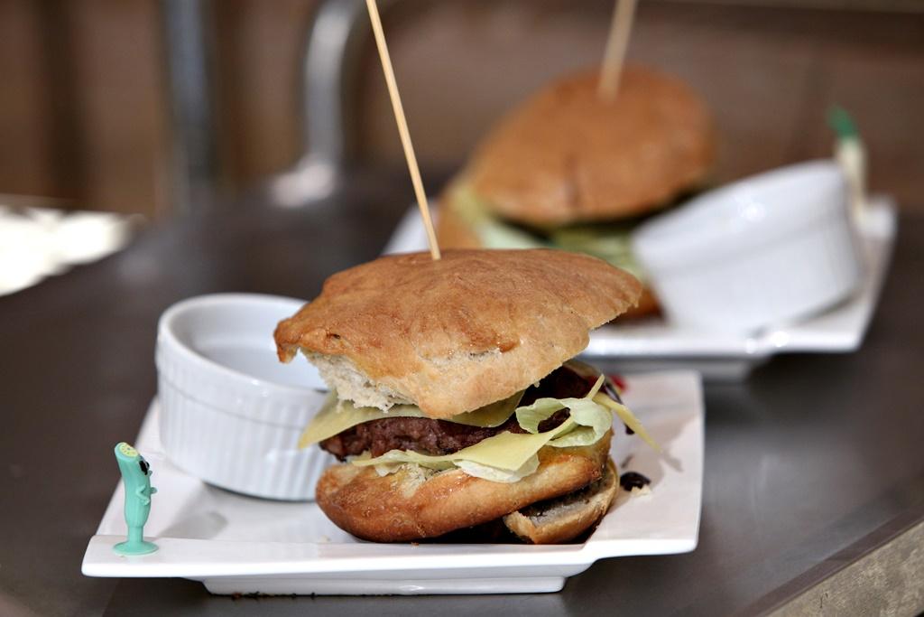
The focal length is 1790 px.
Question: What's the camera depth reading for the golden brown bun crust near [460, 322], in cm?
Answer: 52.0

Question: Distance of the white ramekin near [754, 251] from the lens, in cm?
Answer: 74.2

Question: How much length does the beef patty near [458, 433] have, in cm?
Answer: 8.6

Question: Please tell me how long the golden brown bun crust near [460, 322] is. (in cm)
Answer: 10.5

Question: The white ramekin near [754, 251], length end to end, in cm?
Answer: 8.6

